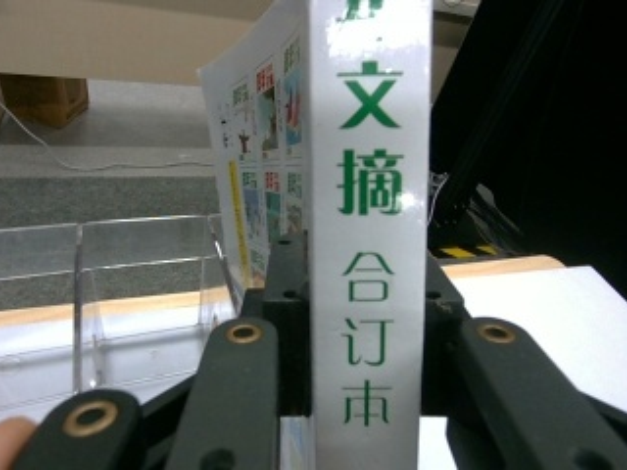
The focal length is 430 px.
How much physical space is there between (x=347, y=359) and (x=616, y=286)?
1.39 metres

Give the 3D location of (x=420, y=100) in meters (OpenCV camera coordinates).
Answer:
(0.017, -0.021, 0.066)

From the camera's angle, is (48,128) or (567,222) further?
(48,128)

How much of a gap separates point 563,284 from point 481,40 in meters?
1.02

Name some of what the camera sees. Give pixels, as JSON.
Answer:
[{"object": "clear plastic rack", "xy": [91, 284]}]

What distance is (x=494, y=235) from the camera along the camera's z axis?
1608 mm

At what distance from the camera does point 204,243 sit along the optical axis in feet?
0.97

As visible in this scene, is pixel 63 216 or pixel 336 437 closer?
pixel 336 437

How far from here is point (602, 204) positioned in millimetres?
1176

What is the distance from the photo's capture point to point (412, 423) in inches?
2.94

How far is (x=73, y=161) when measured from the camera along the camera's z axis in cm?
149.8

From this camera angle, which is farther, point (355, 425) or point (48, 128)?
point (48, 128)

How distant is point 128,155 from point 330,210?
1.71 meters

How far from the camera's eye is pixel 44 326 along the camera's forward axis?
334 mm

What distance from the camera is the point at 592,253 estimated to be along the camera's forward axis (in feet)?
4.04

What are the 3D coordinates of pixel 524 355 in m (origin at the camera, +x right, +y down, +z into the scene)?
(0.033, 0.019, 0.067)

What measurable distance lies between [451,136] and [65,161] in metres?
1.38

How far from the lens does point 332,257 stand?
7.0 cm
